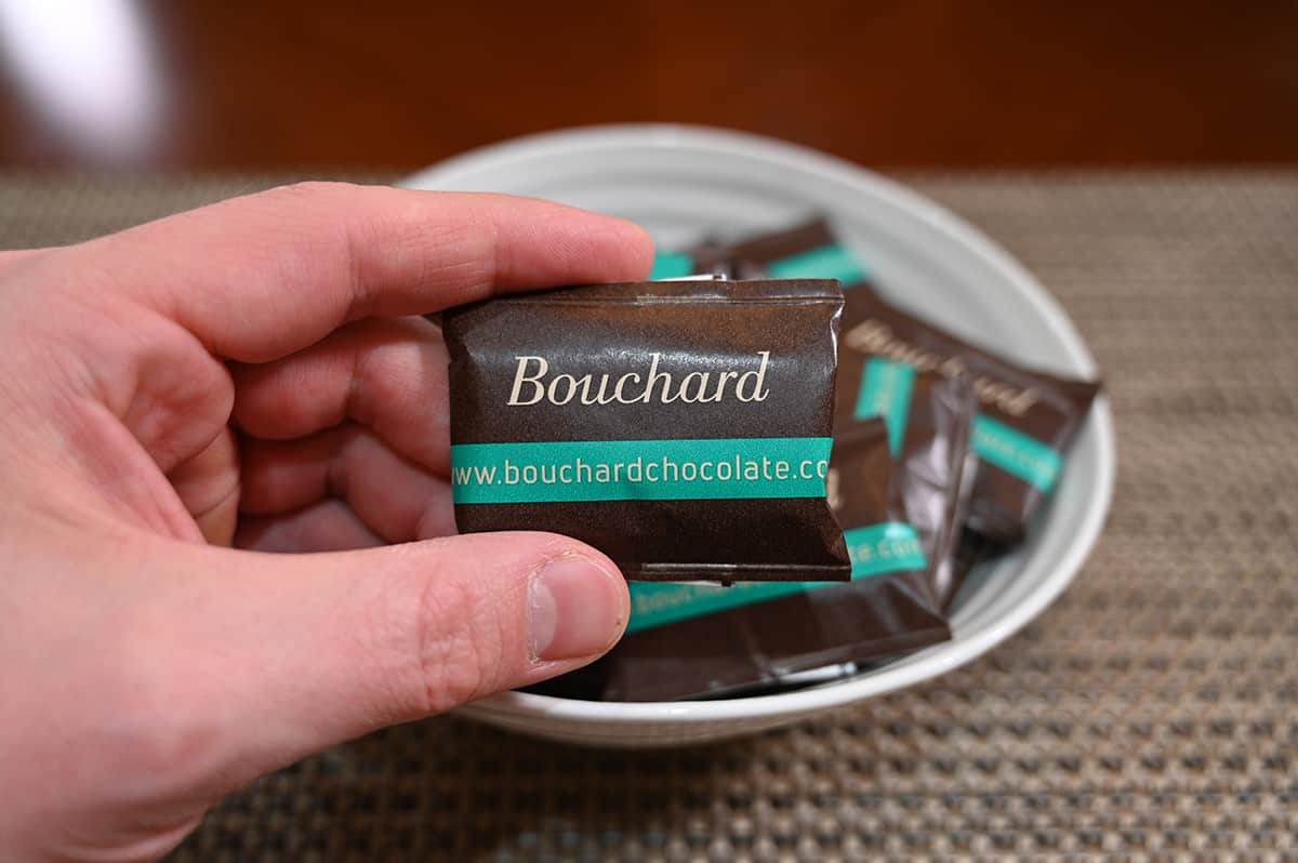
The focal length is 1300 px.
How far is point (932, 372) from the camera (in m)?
0.23
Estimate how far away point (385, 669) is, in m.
0.15
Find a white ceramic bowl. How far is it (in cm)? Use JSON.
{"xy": [909, 275], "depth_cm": 25.8}
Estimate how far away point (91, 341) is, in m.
0.16
